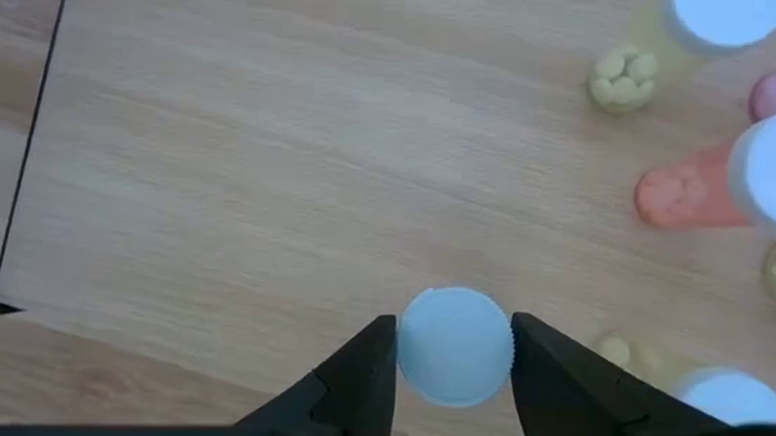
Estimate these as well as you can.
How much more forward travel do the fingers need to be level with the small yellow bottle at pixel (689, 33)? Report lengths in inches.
0.6 inches.
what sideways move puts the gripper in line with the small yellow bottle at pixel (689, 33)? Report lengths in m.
Right 0.052 meters.
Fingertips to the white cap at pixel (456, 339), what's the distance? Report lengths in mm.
12 millimeters.
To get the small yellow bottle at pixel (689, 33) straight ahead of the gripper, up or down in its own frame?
Up.
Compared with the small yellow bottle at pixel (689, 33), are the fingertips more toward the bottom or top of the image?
Bottom.
